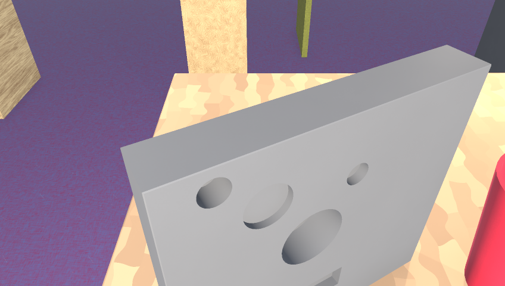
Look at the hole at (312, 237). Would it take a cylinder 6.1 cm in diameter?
No.
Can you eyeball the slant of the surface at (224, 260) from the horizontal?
Approx. 90 deg.
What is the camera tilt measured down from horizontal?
Approx. 38 deg.
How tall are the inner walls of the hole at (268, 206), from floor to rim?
Approx. 0.4 cm.
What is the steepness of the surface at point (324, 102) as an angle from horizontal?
Approx. 0 deg.
